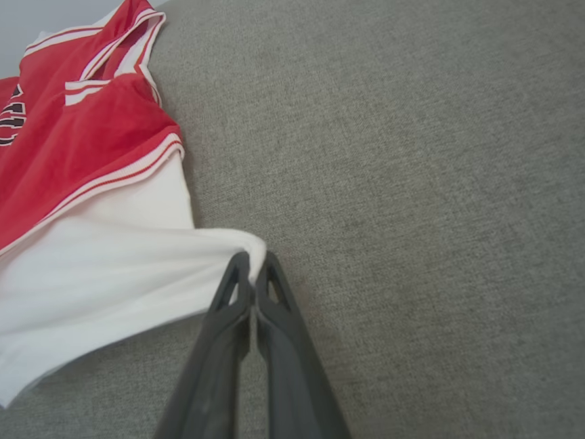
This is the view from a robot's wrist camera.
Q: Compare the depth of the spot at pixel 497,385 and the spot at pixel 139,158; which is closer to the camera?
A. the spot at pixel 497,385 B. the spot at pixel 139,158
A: A
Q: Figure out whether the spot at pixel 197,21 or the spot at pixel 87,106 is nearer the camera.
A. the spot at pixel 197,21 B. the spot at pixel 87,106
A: B
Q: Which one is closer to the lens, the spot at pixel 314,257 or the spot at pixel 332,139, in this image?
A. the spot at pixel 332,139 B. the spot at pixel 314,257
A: B
